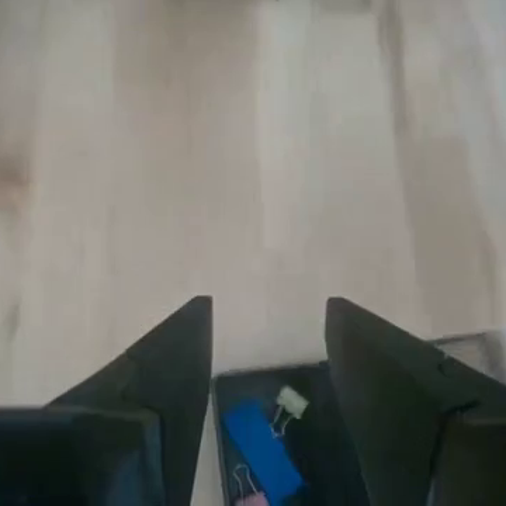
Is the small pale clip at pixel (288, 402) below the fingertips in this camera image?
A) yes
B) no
A) yes
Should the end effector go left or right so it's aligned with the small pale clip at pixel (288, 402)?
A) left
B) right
B) right
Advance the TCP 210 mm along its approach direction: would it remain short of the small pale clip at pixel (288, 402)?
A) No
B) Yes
A) No
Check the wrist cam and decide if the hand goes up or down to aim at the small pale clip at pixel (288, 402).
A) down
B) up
A) down
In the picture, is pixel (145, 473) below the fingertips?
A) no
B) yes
B) yes
